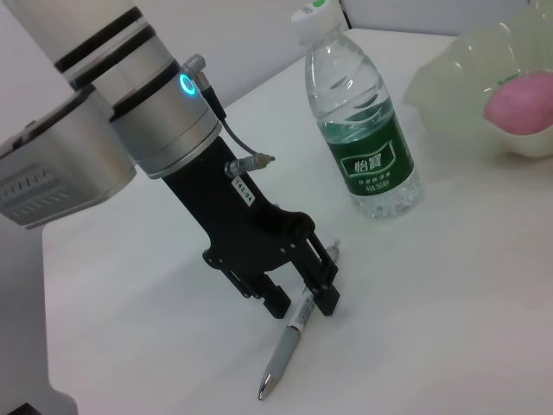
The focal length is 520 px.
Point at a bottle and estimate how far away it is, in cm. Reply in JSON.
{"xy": [363, 130], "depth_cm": 39.3}
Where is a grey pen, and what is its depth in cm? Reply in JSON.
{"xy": [289, 347], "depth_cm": 36.7}
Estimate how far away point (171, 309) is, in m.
0.479
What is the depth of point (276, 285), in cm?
39.6
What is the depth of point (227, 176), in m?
0.307
